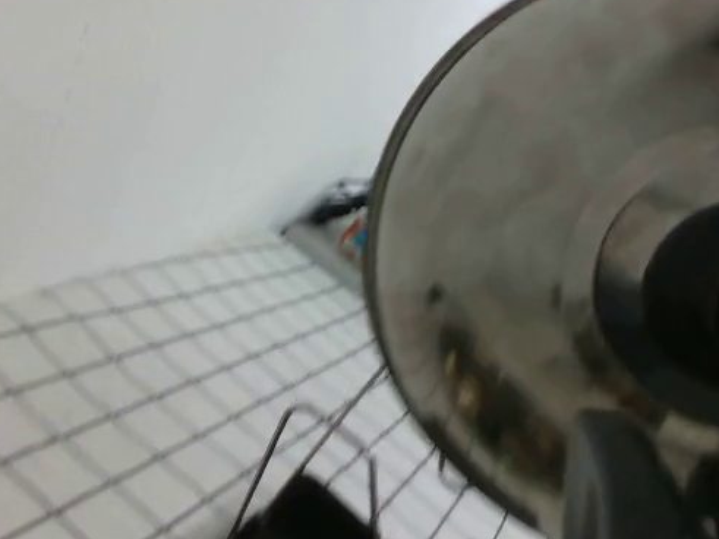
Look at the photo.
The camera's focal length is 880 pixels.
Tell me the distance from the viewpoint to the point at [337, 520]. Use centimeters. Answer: 66.8
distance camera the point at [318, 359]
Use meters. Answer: 0.909
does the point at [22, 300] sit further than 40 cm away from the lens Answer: Yes.
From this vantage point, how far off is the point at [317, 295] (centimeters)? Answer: 106.7
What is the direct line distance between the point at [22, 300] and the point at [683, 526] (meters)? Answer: 0.652
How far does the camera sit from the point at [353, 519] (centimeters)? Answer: 68.3
